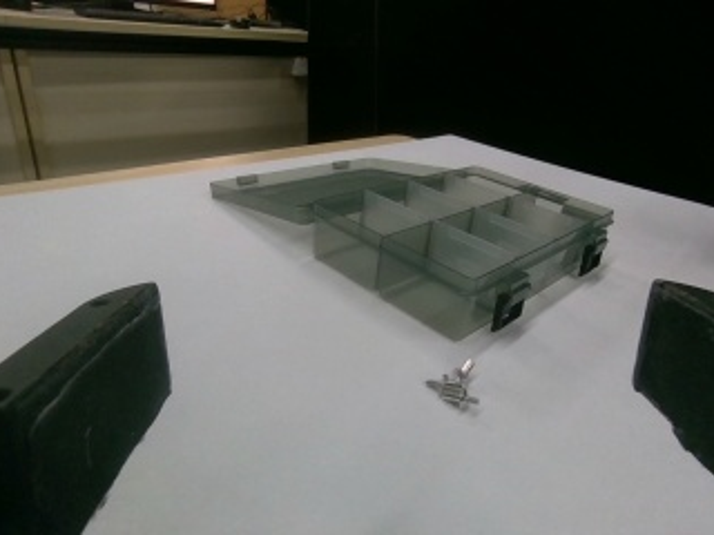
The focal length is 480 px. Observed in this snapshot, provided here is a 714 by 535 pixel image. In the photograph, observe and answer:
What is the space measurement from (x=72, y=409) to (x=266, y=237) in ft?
0.987

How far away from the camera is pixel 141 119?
58.09 inches

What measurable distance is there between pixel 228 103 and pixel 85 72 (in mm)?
462

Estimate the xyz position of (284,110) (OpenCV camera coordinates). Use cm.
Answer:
(-27.8, -60.4, 184.5)

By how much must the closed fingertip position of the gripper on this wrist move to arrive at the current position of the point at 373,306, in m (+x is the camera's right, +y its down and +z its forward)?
(0.001, 0.017, 0.176)

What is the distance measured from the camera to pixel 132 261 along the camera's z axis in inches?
11.95

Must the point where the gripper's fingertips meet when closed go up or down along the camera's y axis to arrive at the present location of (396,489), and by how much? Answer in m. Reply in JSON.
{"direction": "down", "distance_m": 0.075}

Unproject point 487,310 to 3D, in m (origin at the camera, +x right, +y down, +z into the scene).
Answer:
(0.072, 0.024, 0.267)

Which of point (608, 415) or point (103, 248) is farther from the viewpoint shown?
point (103, 248)

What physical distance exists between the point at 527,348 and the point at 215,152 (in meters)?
1.616

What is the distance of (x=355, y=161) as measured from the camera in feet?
1.718

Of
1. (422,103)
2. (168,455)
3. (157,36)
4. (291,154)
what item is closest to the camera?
(168,455)

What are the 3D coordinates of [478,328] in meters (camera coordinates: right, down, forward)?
(0.068, 0.035, 0.273)

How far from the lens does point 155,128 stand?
151.7 centimetres

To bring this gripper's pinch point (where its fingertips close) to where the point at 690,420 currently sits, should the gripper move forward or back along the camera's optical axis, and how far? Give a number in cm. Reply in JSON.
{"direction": "back", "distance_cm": 3.4}

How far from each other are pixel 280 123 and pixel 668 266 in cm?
165.3

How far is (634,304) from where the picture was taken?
1.066 ft

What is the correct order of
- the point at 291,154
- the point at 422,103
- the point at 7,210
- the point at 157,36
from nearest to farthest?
the point at 7,210, the point at 291,154, the point at 422,103, the point at 157,36

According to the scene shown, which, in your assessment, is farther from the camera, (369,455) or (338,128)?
(338,128)

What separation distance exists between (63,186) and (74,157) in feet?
3.626

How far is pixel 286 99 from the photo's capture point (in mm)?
1830

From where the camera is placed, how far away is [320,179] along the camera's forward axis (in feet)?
1.584

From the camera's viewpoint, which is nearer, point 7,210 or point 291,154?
point 7,210

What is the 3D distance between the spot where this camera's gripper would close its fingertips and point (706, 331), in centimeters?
5.9

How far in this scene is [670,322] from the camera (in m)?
0.083

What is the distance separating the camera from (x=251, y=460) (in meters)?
0.182

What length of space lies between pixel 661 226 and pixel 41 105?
145.9 centimetres
